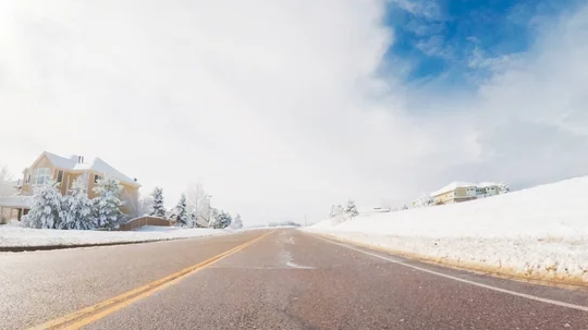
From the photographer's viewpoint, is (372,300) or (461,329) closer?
(461,329)

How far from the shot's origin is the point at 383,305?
13.0 feet

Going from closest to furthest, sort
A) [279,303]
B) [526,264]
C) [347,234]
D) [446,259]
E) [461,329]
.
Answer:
1. [461,329]
2. [279,303]
3. [526,264]
4. [446,259]
5. [347,234]

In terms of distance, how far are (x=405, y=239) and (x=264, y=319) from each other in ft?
52.3

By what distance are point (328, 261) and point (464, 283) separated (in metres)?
4.48

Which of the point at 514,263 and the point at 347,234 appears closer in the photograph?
the point at 514,263

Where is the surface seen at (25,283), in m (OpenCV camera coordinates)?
(-3.87, 1.71, 4.80)

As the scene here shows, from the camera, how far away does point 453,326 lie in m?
3.06

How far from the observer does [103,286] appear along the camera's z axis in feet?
15.9

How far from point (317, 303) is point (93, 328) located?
237 centimetres

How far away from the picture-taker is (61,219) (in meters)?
38.3

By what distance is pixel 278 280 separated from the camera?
19.8 ft

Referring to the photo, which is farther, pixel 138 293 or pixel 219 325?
pixel 138 293

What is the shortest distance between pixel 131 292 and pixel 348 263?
6169mm

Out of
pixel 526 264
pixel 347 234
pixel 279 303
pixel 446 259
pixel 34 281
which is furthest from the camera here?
pixel 347 234

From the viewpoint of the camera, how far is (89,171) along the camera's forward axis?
4879cm

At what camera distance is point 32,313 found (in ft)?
10.6

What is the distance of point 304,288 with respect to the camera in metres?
5.24

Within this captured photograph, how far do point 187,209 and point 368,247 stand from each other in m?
68.4

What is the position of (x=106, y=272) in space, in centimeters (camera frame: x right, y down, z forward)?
(-359, 206, 636)

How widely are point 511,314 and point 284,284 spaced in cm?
318

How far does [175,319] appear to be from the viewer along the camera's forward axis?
10.4ft

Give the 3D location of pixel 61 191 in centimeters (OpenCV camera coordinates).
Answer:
(-3370, 380, 4802)
